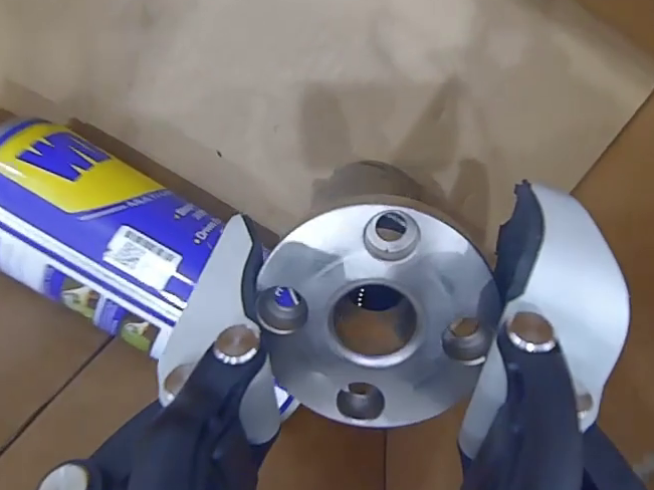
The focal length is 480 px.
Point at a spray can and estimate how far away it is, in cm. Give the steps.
Position in the image: (34, 199)
Edges: (11, 276), (88, 141)
Span in the image = √((88 − 11)² + (276 − 141)²) = 155 px
Actual span ≈ 6.1 cm
Distance from the camera = focal length × actual span ÷ span in the image = 480 × 6.1 ÷ 155 = 18.9 cm
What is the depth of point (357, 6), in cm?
20.0
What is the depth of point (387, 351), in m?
0.117
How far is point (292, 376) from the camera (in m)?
0.119
